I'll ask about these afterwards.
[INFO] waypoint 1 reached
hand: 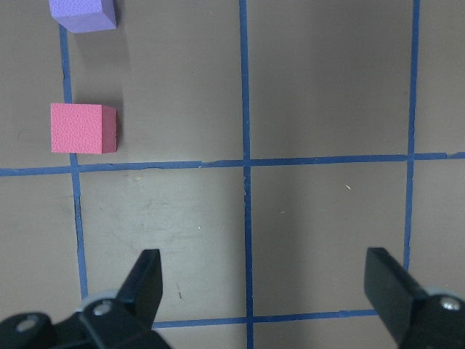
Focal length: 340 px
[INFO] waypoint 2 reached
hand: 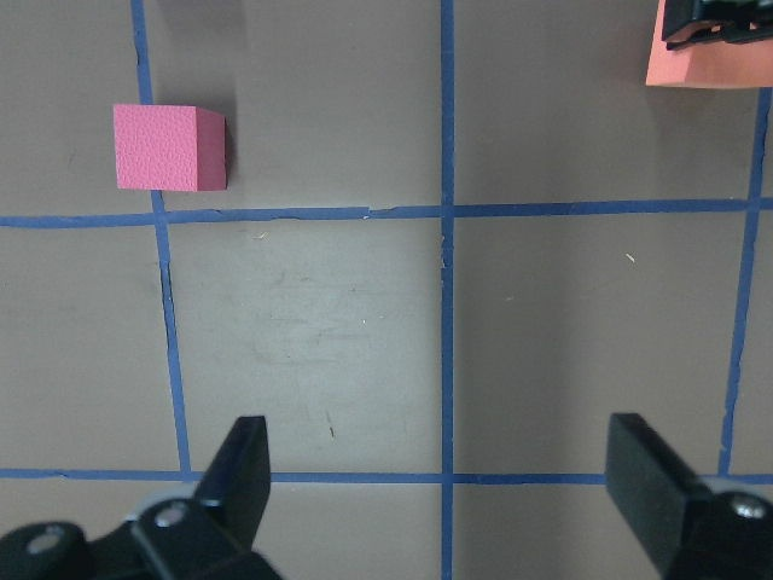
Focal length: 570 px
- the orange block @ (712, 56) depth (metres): 0.365
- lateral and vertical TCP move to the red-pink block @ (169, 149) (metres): left: 0.179 and up: 0.085
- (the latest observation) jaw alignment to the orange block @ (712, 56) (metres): right: 0.188 and up: 0.144
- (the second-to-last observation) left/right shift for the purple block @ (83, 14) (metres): left: 0.197
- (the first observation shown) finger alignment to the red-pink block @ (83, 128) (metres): left: 0.204 and up: 0.040
